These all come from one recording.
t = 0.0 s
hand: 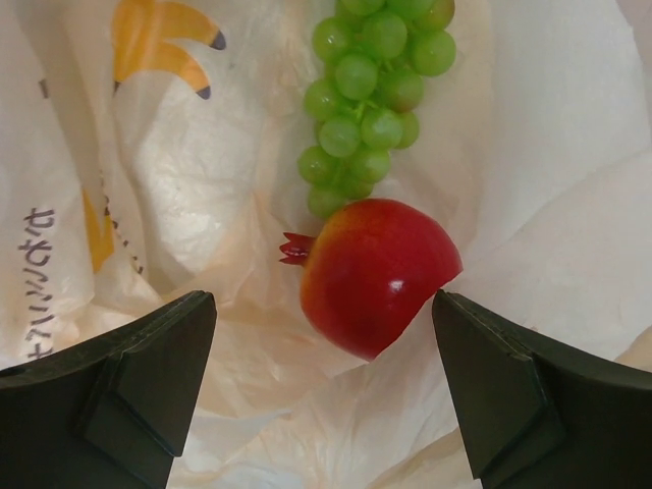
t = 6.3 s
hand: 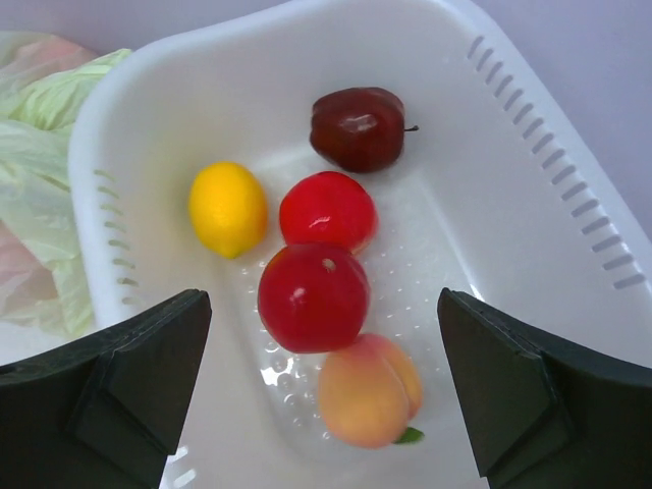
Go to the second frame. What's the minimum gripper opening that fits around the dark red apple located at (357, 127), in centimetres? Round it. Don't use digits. Eight centimetres
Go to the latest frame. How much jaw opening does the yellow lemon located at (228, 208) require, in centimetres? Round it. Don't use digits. Six centimetres
